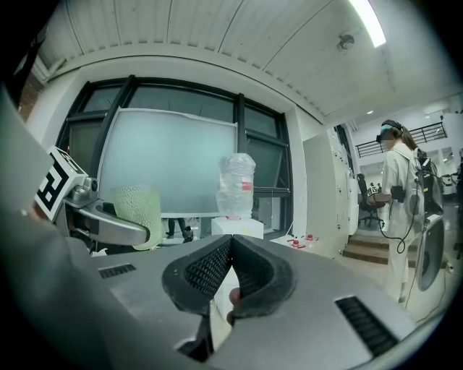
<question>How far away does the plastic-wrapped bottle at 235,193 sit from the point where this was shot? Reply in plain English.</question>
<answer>Measured from the camera, the plastic-wrapped bottle at 235,193 is 70 centimetres away.</answer>
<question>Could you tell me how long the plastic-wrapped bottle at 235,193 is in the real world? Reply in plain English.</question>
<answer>The actual length of the plastic-wrapped bottle at 235,193 is close to 44 centimetres.</answer>
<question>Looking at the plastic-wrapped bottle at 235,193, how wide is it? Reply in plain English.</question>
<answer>For the plastic-wrapped bottle at 235,193, the width is 23 centimetres.</answer>
